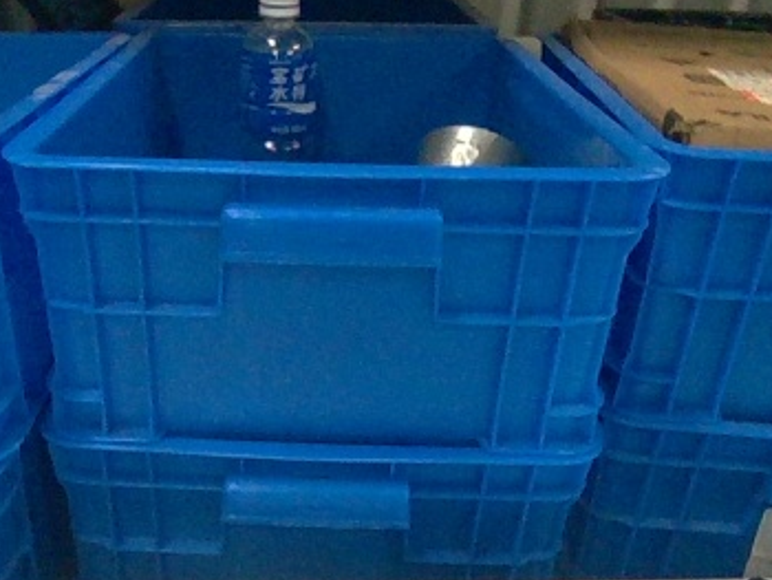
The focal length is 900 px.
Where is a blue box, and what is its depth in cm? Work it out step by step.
Pixel: (367, 296)
Edges: (32, 227), (634, 243)
Size in pixels = √((634 − 32)² + (243 − 227)²) = 602 px
Real size ≈ 29.2 cm
Distance from the camera = focal length × real size / size in pixels = 900 × 29.2 / 602 = 43.7 cm
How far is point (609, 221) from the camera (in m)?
0.425
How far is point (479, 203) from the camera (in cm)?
41.6
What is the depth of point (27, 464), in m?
0.503
